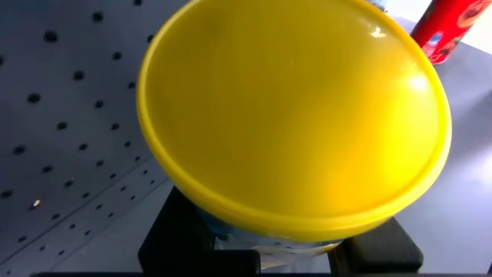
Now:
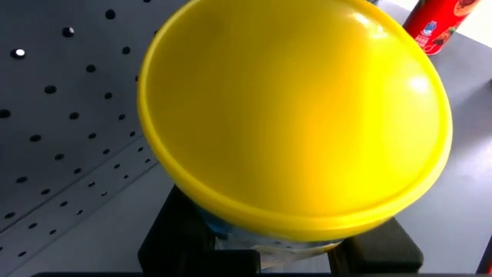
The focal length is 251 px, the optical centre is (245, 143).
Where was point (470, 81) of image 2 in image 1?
[477, 89]
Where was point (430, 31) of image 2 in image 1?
[435, 42]
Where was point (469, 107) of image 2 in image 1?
[476, 113]
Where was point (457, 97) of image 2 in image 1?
[462, 106]
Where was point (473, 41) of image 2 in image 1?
[478, 50]
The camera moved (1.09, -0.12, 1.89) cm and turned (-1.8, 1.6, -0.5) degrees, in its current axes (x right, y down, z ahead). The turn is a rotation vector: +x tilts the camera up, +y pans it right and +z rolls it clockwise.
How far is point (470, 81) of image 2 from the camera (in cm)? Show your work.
Match in image 1: (477, 89)
Lens distortion: small
Corrected for the turn = (477, 89) rotated by (1.8, -1.6, 0.5) degrees = (466, 84)
Shift in x = 466 - 470 = -4 px, too small to triangulate
Depth by eye: about 34.5 cm
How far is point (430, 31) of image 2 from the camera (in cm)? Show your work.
Match in image 1: (435, 42)
Lens distortion: small
Corrected for the turn = (435, 42) rotated by (1.8, -1.6, 0.5) degrees = (427, 37)
Shift in y = 37 - 31 = 6 px, too small to triangulate
Depth by eye: about 33.2 cm
